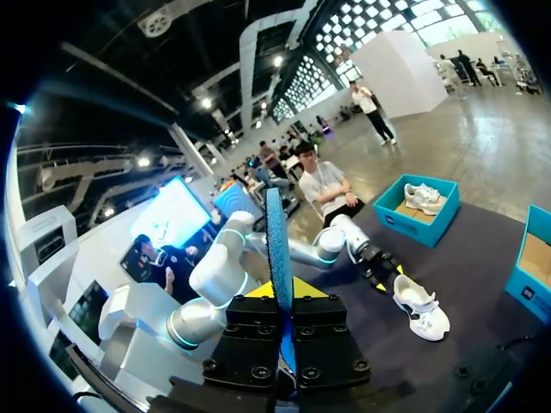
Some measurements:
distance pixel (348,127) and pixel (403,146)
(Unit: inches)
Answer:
152.8 inches
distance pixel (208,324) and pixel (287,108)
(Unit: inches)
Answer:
308.5 inches
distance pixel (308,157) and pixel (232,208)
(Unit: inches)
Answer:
80.2 inches
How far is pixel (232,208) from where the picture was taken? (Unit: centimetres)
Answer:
333.0 centimetres
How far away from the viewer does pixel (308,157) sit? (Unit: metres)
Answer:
1.803 metres
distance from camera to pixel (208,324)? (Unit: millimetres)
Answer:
348 millimetres
